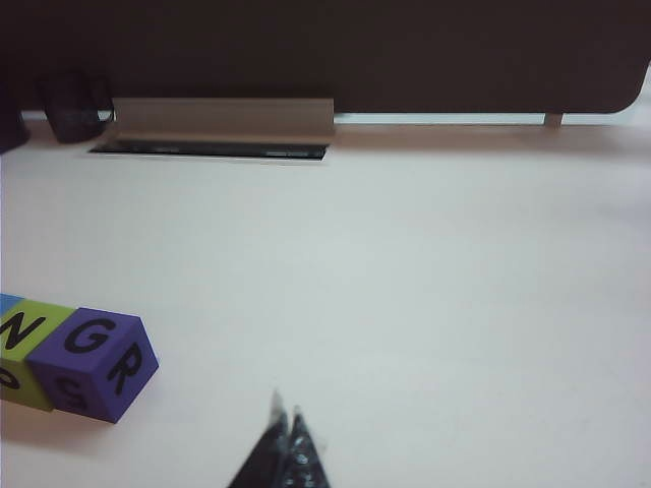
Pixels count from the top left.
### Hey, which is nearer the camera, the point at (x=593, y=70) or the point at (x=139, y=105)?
point at (x=593, y=70)

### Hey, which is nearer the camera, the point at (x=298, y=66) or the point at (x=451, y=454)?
point at (x=451, y=454)

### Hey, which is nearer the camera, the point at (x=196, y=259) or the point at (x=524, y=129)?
point at (x=196, y=259)

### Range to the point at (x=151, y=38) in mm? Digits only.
716

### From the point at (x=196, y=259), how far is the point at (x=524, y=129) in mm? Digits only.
511

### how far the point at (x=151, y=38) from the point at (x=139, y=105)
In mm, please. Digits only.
106

